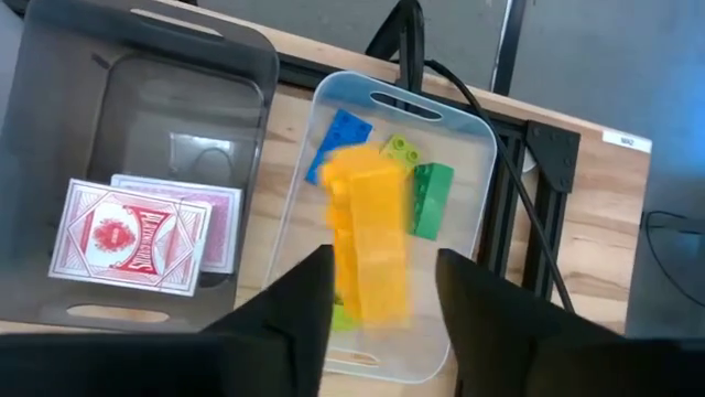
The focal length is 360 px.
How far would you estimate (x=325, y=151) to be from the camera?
30.1 cm

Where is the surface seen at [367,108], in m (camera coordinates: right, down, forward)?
(0.012, -0.076, 0.296)

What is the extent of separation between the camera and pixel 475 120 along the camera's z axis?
30.6 cm

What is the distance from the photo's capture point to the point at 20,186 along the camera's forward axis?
0.244m

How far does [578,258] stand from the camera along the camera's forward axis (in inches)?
14.77

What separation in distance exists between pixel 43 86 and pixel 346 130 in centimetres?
21.8

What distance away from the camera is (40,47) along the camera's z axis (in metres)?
0.242

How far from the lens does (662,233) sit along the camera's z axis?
142.5 centimetres

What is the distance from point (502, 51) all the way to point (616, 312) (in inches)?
46.48

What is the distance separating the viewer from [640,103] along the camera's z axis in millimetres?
1460

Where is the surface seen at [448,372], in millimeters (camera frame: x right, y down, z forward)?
(93, 167, 344)

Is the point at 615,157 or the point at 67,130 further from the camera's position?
the point at 615,157

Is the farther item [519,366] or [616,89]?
[616,89]

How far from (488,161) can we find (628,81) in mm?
1564

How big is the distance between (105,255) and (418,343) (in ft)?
0.880

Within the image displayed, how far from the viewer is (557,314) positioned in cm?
6.5
